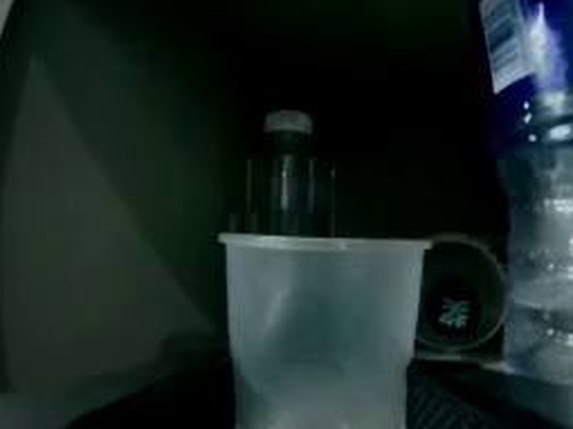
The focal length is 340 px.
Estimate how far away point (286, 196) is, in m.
0.249
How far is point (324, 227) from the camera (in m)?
0.258
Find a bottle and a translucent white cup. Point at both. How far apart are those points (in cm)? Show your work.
Bottle: at (288, 180), depth ≈ 25.0 cm
Translucent white cup: at (320, 313), depth ≈ 7.9 cm
Difference across the image ≈ 4.4 cm
Depth difference = 25.0 - 7.9 = 17.1 cm
Total distance = sqrt(difference across the image^2 + depth difference^2) = sqrt(4.4^2 + 17.1^2) = 17.7 cm
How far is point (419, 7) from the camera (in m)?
0.202
